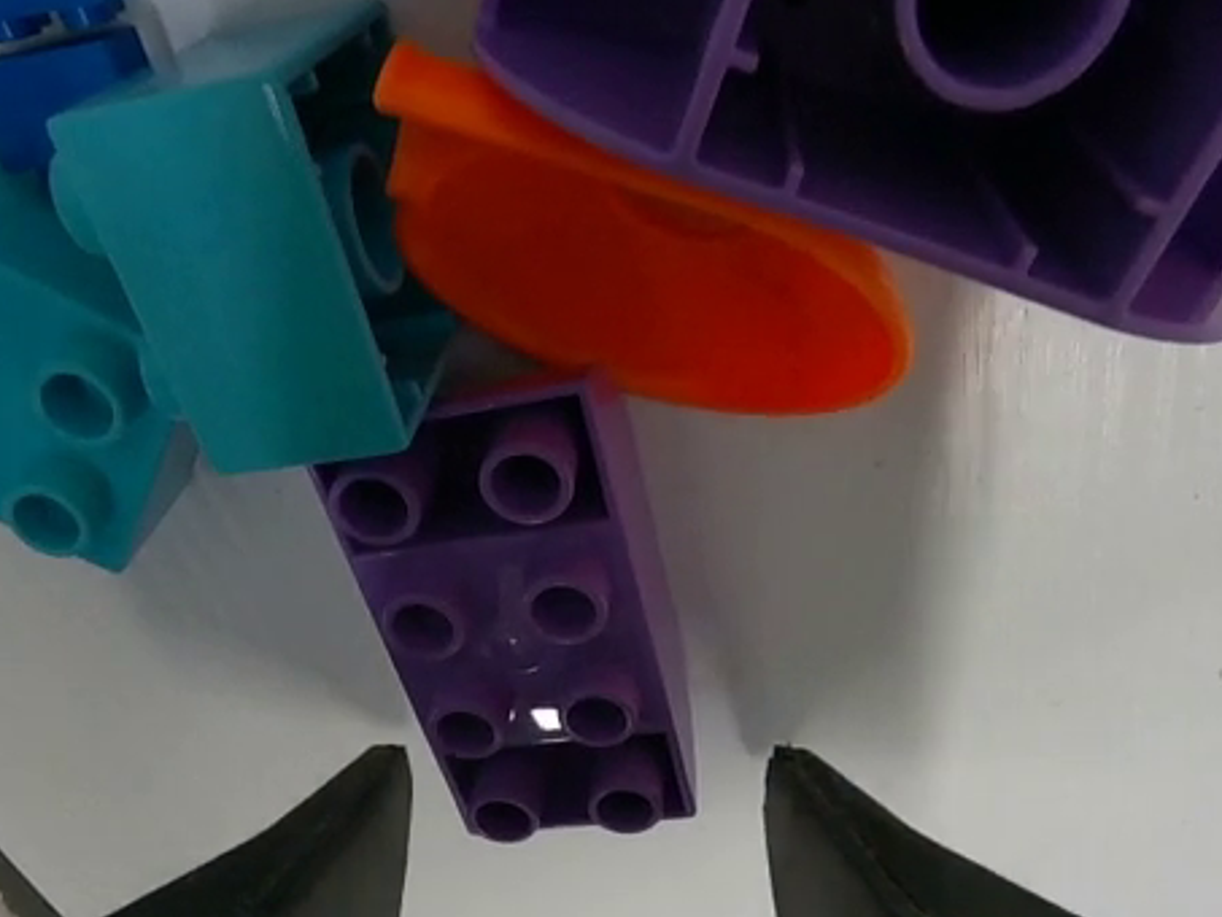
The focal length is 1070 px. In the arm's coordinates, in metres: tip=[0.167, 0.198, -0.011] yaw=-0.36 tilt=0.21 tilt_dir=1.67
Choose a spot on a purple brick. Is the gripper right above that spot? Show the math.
Purple brick: at (497, 540)
Where the gripper would land: (590, 728)
Offset right in the picture ≈ -0.008 m
Offset up in the picture ≈ 0.046 m
Picture right, in the arm's axes = (cos(yaw), sin(yaw)) = (cos(-0.36), sin(-0.36)) = (0.936, -0.352)
Picture up, in the arm's axes = (-sin(yaw), cos(yaw)) = (0.352, 0.936)
Move = offset right × picture right + offset up × picture up = -0.008 × (0.936, -0.352) + 0.046 × (0.352, 0.936) = (0.009, 0.046) m
New position = tip + move = (0.167, 0.198) + (0.009, 0.046) = (0.176, 0.244) m
Distance to move = √(0.009² + 0.046²) = 0.047 m
Lined up (within 0.02 m)? 0.047 ≥ 0.02, so no
